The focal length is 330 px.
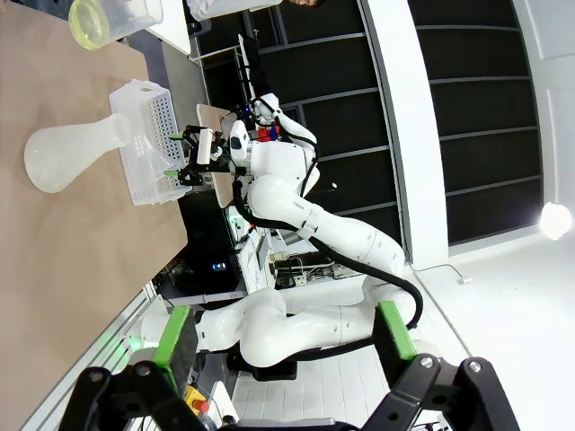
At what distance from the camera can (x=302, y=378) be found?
10.039 ft

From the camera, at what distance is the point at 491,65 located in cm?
385.7

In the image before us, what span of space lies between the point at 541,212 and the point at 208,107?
5.536 metres

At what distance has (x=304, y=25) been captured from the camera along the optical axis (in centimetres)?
439.2

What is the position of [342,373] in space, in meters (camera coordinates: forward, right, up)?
(3.002, 0.571, -1.542)

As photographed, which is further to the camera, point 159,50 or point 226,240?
point 159,50

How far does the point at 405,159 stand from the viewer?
14.344 ft

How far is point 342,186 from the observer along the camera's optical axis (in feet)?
16.444

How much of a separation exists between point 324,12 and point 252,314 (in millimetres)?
4992

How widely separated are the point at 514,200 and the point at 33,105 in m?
5.796

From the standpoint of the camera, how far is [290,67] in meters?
4.604

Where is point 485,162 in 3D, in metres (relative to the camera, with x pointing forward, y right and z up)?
(4.324, 3.091, 0.919)

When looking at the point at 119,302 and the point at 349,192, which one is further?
the point at 349,192

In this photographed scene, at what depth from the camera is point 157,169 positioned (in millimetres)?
831

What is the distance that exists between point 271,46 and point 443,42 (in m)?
2.623

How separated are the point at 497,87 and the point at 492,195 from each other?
5.636 feet

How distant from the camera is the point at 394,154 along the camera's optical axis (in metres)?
4.590

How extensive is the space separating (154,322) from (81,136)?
59.4 cm

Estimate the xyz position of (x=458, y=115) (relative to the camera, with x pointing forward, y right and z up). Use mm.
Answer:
(4181, 2561, 1574)

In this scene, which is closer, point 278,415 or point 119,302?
point 119,302

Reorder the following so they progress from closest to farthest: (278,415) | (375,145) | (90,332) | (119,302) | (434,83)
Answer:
(90,332), (119,302), (278,415), (434,83), (375,145)

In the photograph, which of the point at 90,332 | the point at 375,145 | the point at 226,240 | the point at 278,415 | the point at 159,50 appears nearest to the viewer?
the point at 90,332

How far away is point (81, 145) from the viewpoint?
0.368 m
